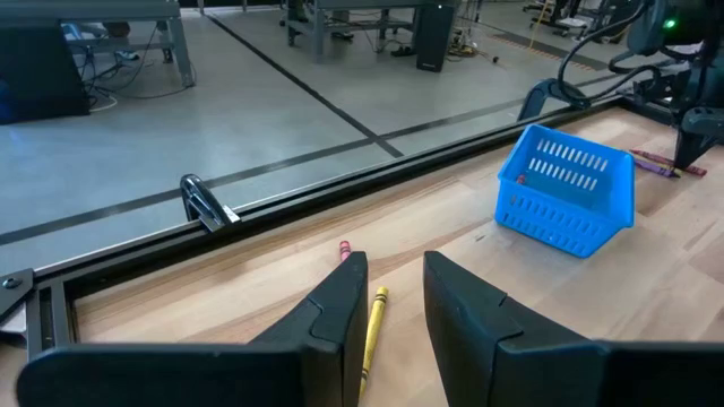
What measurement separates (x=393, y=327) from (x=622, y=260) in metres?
0.242

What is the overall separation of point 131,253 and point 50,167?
2.050 meters

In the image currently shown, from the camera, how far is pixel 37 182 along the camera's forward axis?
1695 mm

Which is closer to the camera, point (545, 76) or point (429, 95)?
point (429, 95)

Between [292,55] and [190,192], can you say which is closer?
[190,192]

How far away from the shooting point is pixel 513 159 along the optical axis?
0.363 metres

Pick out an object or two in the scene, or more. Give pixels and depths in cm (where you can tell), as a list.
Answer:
- black frame rail [338, 185]: 37.3 cm
- yellow crayon [373, 322]

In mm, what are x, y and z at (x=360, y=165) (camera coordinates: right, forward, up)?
(-23, 2070, 230)

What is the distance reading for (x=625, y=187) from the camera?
348mm

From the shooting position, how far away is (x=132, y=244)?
0.284 metres

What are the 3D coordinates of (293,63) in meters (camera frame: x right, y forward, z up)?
(-0.646, 3.337, 1.303)

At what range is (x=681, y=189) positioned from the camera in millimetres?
462

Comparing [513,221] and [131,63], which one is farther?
[131,63]

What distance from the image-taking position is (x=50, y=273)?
25.6cm

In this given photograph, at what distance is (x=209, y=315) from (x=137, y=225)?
1.529 metres

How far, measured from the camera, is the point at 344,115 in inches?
101.09

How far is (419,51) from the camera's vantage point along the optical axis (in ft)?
11.658

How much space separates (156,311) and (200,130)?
7.197 feet
